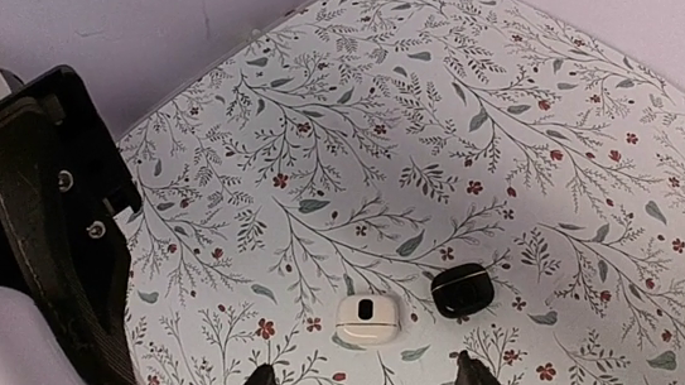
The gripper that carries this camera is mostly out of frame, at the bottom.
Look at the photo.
the small white case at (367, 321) forward offset from the gripper tips along the approach axis ... 19.2 centimetres
